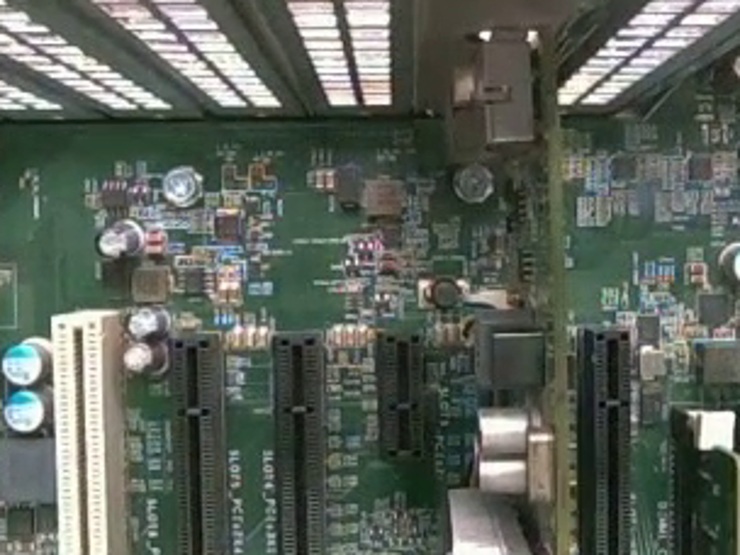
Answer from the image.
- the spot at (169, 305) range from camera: 7.8 inches.
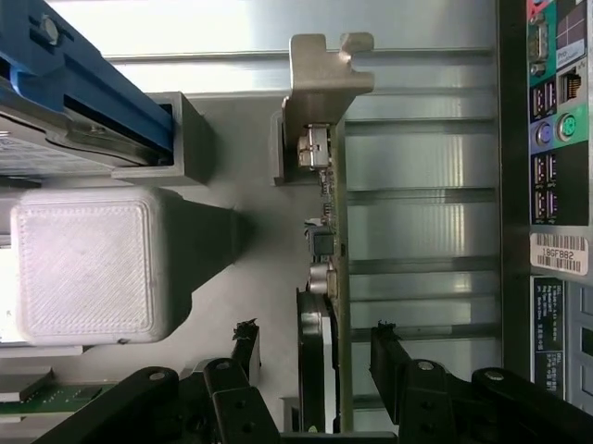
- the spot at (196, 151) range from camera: 7.2 inches.
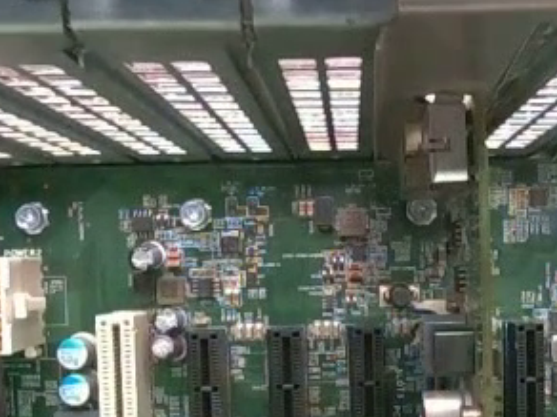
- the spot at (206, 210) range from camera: 7.9 inches.
